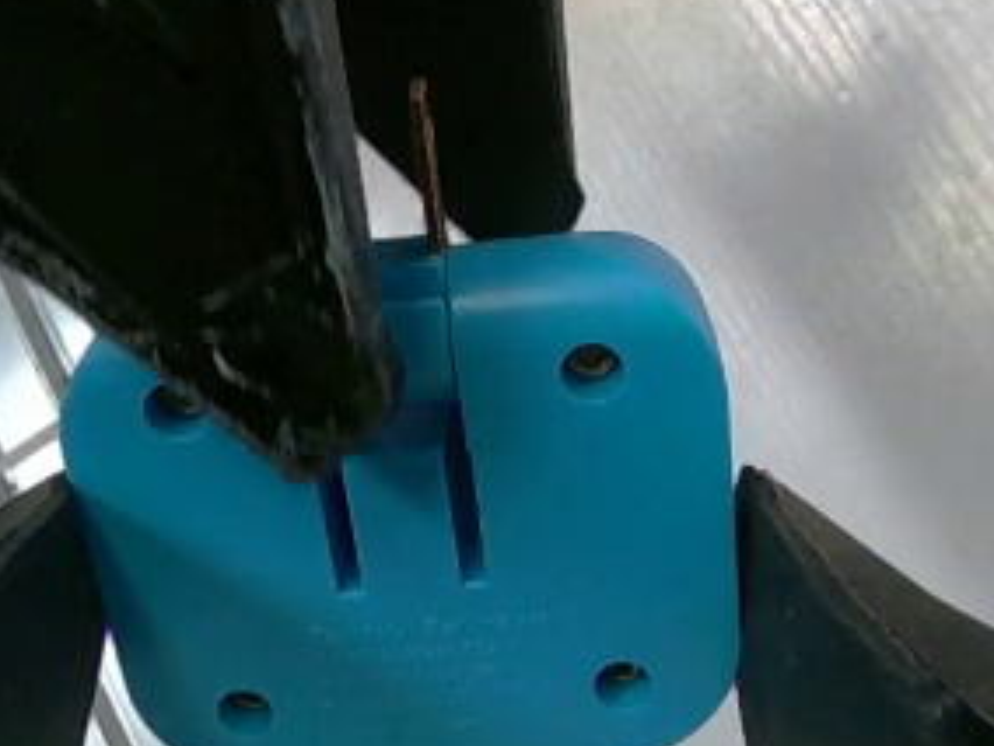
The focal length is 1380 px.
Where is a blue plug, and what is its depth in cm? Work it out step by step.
Pixel: (526, 555)
Edge pixels: (87, 529), (733, 485)
Size in the image = √((733 − 87)² + (529 − 485)²) = 647 px
Real size ≈ 6.3 cm
Distance = focal length × real size ÷ size in the image = 1380 × 6.3 ÷ 647 = 13.4 cm
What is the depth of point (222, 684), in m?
0.141
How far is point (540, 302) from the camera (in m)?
0.125
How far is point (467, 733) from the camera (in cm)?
14.2
